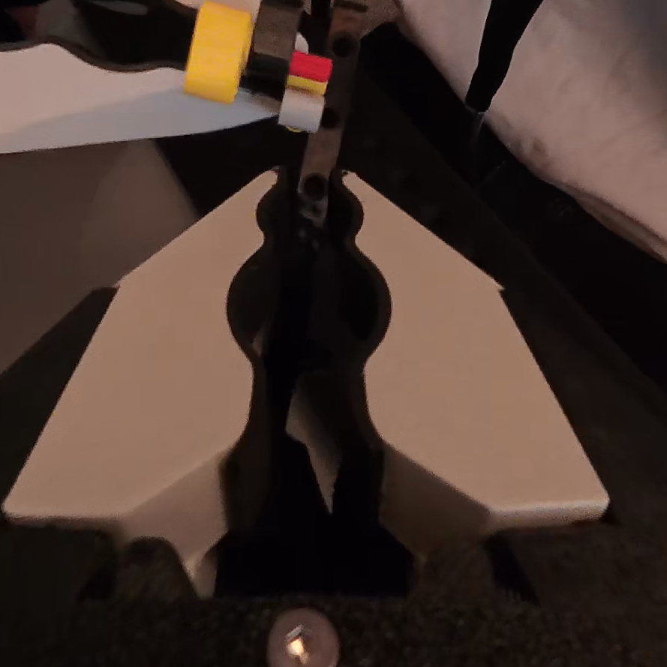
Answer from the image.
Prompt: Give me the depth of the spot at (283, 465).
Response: In this image, the depth of the spot at (283, 465) is roughly 20.4 cm.

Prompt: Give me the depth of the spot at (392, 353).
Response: In this image, the depth of the spot at (392, 353) is roughly 8.6 cm.

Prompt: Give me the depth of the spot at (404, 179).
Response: In this image, the depth of the spot at (404, 179) is roughly 23.4 cm.

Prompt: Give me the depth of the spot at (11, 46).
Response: In this image, the depth of the spot at (11, 46) is roughly 11.0 cm.

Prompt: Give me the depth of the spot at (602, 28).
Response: In this image, the depth of the spot at (602, 28) is roughly 22.8 cm.

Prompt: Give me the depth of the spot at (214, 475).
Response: In this image, the depth of the spot at (214, 475) is roughly 7.2 cm.

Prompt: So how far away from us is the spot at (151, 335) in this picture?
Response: The z-distance from the camera to the spot at (151, 335) is 8.7 cm.

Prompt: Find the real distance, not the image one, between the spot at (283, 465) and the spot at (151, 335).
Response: A straight line from the spot at (283, 465) to the spot at (151, 335) would be 12.5 cm long.

